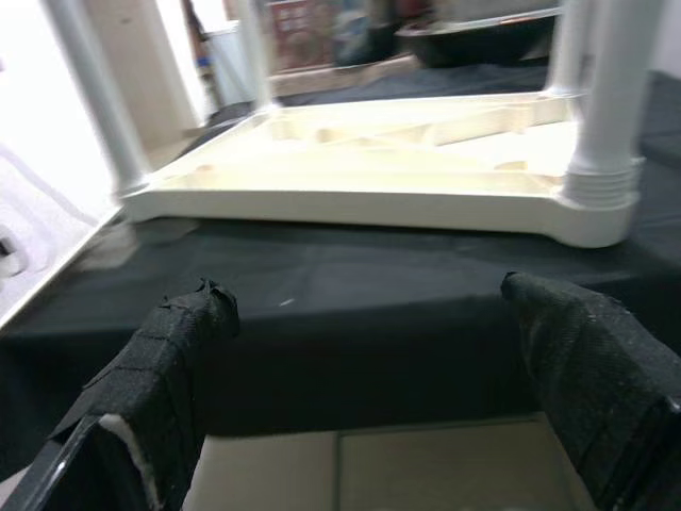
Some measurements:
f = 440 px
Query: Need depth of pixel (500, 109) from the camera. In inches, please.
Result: 23.8 inches
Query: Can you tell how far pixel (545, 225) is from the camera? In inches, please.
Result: 14.6 inches
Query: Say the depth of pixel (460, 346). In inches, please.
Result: 12.6 inches
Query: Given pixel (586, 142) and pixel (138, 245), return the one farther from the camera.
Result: Pixel (138, 245)
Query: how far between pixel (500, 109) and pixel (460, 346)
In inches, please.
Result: 16.2 inches
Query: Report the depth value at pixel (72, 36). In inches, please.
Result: 17.2 inches
